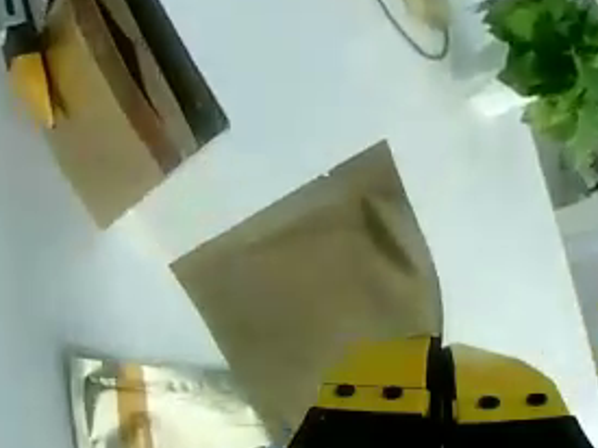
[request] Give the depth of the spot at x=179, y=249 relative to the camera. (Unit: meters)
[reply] Estimated at 0.369 meters.
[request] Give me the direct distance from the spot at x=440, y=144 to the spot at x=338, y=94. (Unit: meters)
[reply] About 0.234 meters, straight-line.
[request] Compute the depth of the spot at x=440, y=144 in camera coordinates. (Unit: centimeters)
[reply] Roughly 71.7 centimeters from the viewpoint.
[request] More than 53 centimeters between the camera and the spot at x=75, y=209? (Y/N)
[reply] N
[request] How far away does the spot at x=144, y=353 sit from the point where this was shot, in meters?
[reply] Maybe 0.321 meters.
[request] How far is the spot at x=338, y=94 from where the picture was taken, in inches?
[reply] Somewhere near 22.5 inches.
